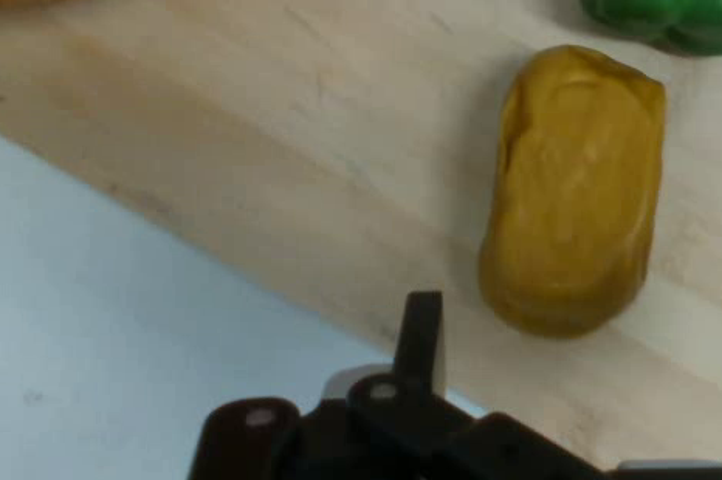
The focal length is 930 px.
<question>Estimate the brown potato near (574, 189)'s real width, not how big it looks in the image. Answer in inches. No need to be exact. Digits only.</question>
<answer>2</answer>
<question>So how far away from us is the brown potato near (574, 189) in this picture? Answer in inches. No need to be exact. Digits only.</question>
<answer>11</answer>
